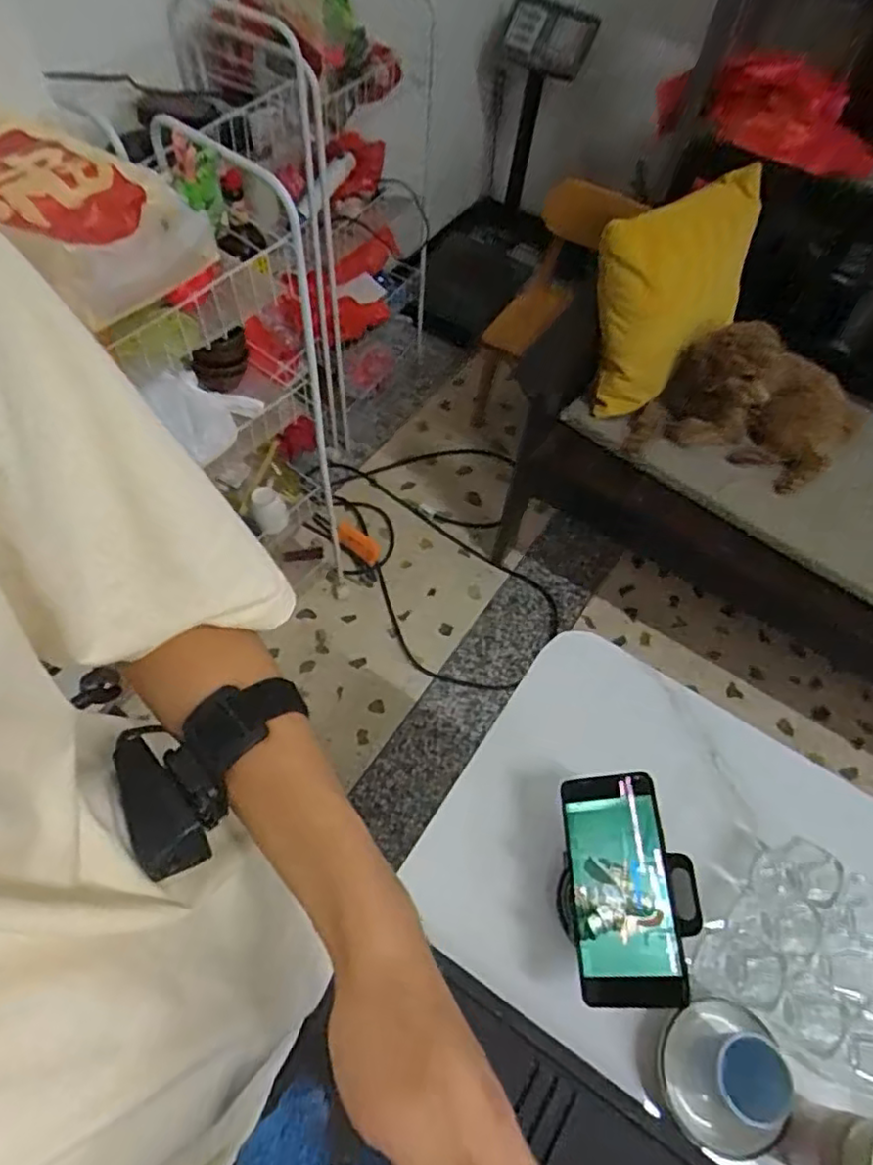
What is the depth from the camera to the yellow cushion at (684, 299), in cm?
113.2
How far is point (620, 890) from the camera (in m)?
0.510
